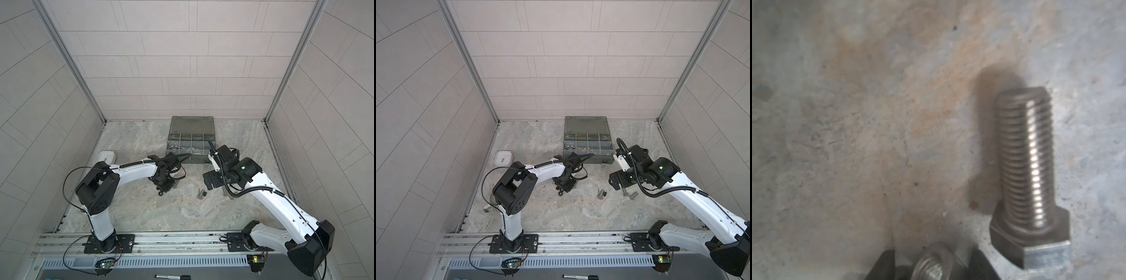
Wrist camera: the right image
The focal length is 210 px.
**Question:** How far should you strafe to line up with the thick hex-head screw near (x=1026, y=160)? No need to be exact. Don't use digits.
**Answer:** right by three centimetres

